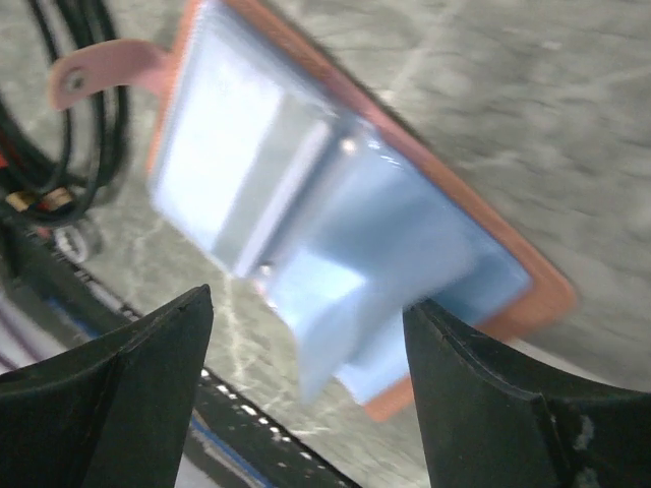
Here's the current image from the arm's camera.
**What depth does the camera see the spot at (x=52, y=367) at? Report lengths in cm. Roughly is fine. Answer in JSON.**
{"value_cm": 8}

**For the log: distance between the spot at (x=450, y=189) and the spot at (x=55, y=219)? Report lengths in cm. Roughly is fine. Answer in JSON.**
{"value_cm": 23}

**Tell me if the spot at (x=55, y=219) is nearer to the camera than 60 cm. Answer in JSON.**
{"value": true}

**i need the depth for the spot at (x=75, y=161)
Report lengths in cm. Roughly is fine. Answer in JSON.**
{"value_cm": 25}

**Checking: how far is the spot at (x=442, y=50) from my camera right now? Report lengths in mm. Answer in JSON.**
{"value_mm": 120}

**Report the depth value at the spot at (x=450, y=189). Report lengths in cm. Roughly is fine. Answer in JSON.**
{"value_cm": 13}

